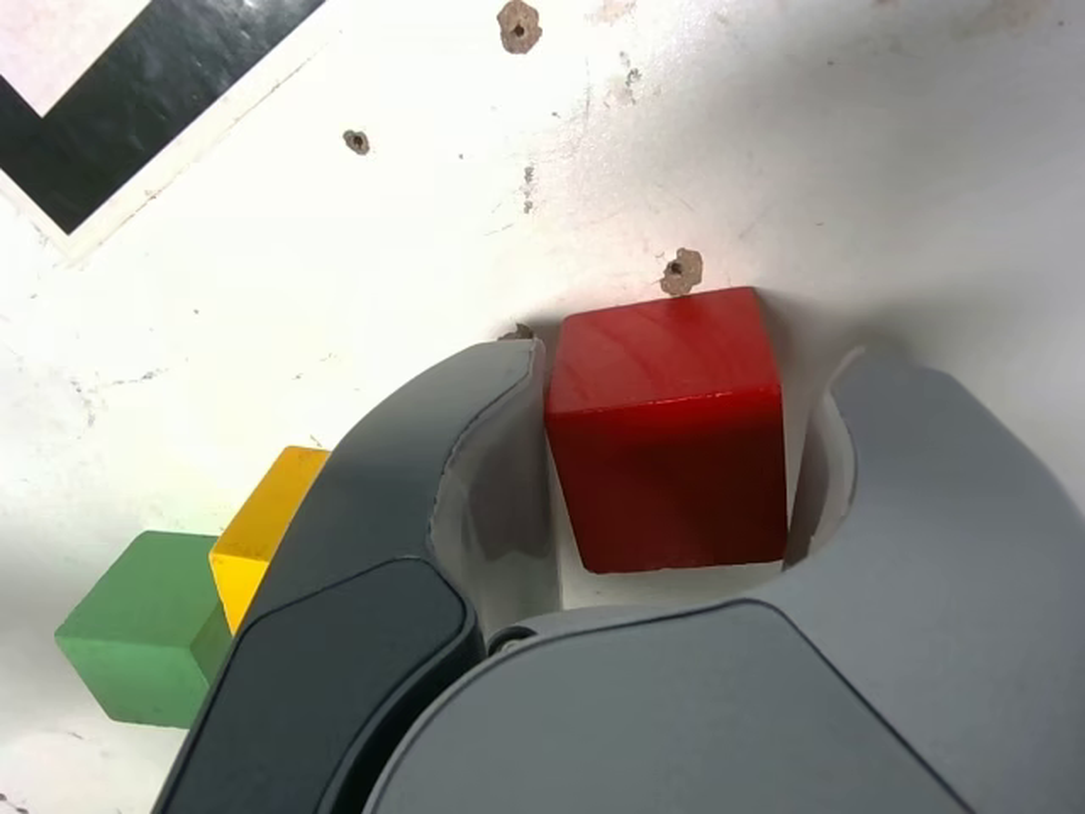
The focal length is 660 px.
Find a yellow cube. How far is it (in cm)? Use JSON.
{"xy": [243, 551], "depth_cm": 14.6}
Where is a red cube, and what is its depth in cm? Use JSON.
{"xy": [665, 414], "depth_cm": 10.7}
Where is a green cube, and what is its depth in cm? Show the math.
Pixel: (144, 640)
Edges: (135, 721), (152, 532)
Apparent size = sqrt((152 - 135)^2 + (721 - 532)^2) = 190 px
Real size: about 5.4 cm
Distance = focal length * real size / apparent size = 660 * 5.4 / 190 = 18.8 cm
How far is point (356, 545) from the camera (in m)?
0.078
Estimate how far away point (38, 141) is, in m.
0.139
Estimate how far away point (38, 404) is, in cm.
18.2
